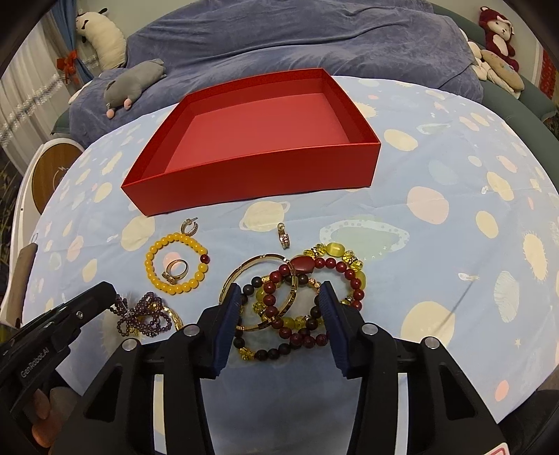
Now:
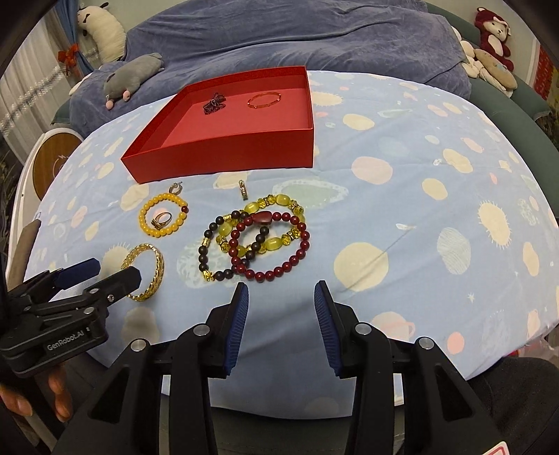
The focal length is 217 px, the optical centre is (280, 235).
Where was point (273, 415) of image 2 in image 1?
out of view
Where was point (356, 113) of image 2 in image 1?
[395, 128]
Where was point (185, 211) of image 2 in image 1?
[206, 261]
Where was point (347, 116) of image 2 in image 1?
[388, 133]
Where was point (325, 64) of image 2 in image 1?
[338, 68]
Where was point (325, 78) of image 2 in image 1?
[349, 85]
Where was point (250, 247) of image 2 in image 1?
[302, 323]
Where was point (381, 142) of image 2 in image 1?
[430, 167]
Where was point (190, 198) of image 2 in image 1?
[211, 242]
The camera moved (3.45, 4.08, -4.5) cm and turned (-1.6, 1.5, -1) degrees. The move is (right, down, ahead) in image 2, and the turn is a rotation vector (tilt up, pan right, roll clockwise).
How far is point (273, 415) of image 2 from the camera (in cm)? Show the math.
Match in image 1: out of view, so can't triangulate
Estimated depth: about 11.5 cm
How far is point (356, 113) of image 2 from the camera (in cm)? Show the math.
Match in image 1: (395, 128)
Lens distortion: too large to triangulate
Estimated depth: about 28.4 cm
